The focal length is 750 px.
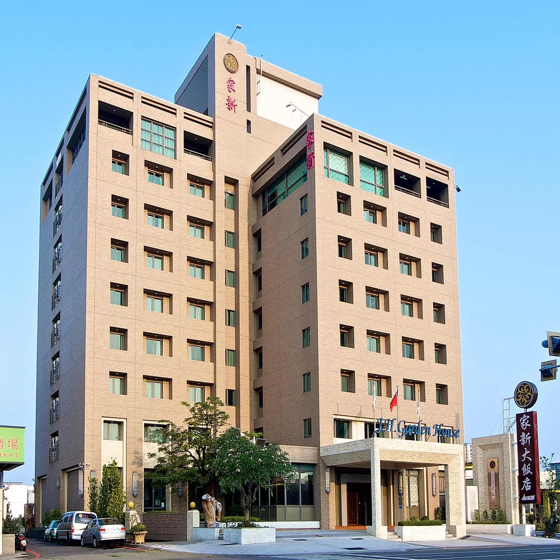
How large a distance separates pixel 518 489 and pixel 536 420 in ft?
18.1

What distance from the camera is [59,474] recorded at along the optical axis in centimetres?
6131

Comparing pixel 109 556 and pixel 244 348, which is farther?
pixel 244 348

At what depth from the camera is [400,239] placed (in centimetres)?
6488

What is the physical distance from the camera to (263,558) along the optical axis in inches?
1328

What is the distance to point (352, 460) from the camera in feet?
169

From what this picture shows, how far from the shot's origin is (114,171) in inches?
2479

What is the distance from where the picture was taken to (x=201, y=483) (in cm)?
5312

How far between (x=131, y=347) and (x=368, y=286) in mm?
19649

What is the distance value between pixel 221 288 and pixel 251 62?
76.6ft

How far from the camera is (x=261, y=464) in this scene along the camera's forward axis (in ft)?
153

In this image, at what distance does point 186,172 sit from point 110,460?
83.7 feet

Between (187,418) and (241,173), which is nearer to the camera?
(187,418)

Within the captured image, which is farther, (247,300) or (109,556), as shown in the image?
(247,300)

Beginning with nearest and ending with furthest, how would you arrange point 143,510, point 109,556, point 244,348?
point 109,556 < point 143,510 < point 244,348

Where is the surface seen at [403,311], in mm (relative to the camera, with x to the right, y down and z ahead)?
(10579, 2669, 64625)

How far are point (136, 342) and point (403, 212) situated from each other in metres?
25.4

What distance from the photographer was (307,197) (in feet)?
200

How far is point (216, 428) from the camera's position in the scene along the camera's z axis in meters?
58.9

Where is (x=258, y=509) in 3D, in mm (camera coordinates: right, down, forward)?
(-1557, 16635, 54562)

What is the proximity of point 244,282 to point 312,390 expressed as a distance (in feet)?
48.0

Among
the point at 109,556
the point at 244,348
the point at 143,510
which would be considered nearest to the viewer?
the point at 109,556

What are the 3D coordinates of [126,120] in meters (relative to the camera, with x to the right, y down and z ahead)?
(-13.48, -14.02, 66.06)
